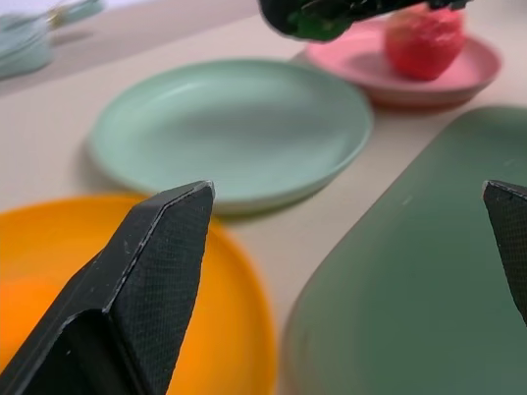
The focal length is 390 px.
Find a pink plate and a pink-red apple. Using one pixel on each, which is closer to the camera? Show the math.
Pink plate: pixel (464, 71), depth ≈ 38.5 cm
Pink-red apple: pixel (423, 39), depth ≈ 33.9 cm
Compare the depths: 33.9 < 38.5
Closer: pink-red apple
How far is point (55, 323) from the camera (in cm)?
5.4
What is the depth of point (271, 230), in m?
0.215
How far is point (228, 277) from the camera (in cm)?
18.0
